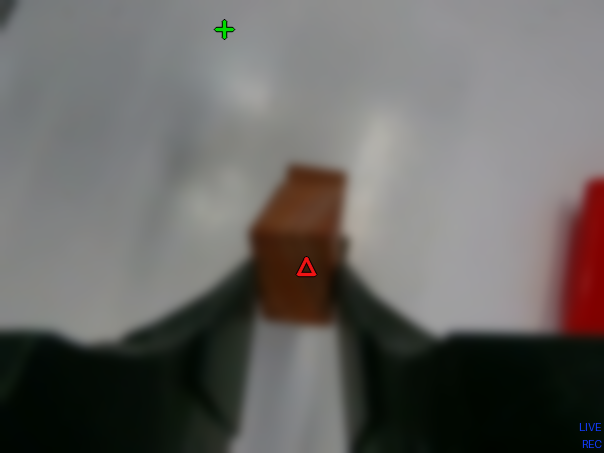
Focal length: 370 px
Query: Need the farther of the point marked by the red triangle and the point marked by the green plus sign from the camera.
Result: The point marked by the green plus sign
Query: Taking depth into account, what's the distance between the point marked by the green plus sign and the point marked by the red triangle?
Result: Around 26.7 cm
